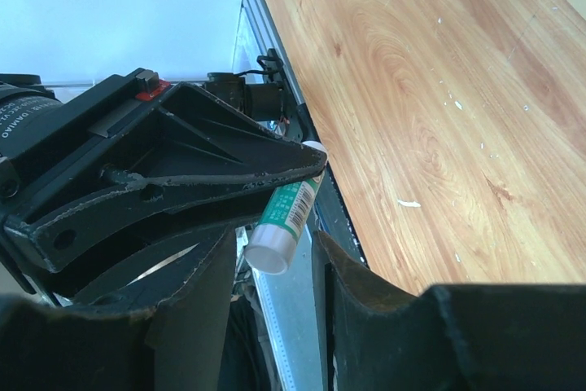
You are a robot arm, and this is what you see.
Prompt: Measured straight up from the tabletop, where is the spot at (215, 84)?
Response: 0.125 meters

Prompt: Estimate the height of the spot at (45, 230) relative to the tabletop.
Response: 0.262 meters

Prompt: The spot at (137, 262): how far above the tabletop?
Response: 0.240 meters

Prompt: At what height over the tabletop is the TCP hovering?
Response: 0.184 meters

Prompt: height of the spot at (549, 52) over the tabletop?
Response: 0.000 meters

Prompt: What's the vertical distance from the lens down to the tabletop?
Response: 0.228 meters

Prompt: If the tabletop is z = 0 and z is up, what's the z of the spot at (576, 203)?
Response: 0.000 meters

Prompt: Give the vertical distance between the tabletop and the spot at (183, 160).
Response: 0.215 meters

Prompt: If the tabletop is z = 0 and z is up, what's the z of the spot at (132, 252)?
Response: 0.241 meters

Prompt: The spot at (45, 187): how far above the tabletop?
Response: 0.263 meters

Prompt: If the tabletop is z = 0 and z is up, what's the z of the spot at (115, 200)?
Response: 0.242 meters

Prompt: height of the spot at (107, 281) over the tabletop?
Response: 0.252 meters

